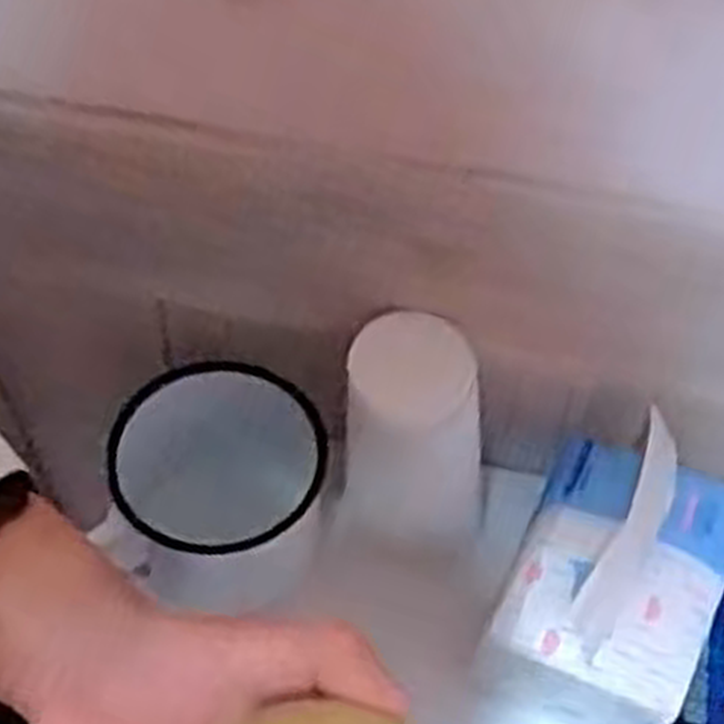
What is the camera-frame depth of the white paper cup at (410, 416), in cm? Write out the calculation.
Opposite edges: (416, 312), (407, 550)
Actual size across the line of sight ≈ 11.1 cm
Size in the image = √((416 − 407)² + (550 − 312)²) = 238 px
Focal length ≈ 1210 px
Depth = focal length × actual size / size in the image = 1210 × 11.1 / 238 = 56.4 cm
